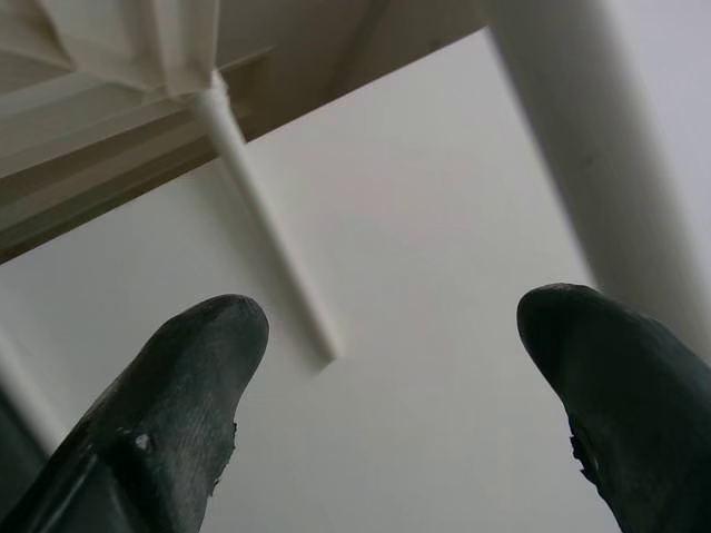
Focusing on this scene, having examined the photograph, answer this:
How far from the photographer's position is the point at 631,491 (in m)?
0.068

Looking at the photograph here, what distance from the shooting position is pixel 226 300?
90 mm

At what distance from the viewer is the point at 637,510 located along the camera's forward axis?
0.068 metres

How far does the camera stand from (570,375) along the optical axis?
0.083m

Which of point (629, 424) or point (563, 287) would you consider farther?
point (563, 287)

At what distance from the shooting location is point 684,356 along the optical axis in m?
0.066

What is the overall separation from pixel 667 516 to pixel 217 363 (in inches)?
2.77

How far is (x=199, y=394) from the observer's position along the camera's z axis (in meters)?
0.069

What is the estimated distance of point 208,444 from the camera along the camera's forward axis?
7.2 cm

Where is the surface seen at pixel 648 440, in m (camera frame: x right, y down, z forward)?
(0.042, 0.025, 0.065)

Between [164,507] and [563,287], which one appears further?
[563,287]

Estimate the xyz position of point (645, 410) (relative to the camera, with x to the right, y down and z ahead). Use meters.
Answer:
(0.042, 0.021, 0.065)

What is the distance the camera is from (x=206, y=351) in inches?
2.88

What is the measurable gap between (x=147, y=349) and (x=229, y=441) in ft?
0.075

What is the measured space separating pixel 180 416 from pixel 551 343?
0.069m

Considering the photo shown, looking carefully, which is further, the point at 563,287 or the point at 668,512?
the point at 563,287

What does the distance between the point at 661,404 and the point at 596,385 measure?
0.038 feet

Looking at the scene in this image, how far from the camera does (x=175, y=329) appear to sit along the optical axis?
7.6 centimetres

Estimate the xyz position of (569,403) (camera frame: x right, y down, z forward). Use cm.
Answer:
(4.1, 2.6, 8.6)

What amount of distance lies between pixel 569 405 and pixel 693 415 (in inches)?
1.10

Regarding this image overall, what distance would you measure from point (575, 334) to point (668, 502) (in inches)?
1.11
